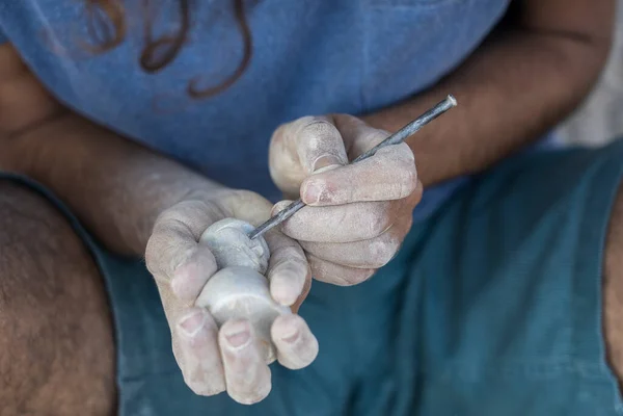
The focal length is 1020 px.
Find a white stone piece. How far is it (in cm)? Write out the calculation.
Location: (241, 281)
Endpoints: (222, 219), (267, 362)
Span in pixels = sqrt((267 - 222)^2 + (362 - 219)^2) = 150 px
True span: about 7.4 cm
Depth = focal length * true span / span in pixels = 1020 * 7.4 / 150 = 50.3 cm
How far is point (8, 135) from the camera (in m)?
0.718
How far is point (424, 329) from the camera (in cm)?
65.8
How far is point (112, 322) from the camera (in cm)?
63.6
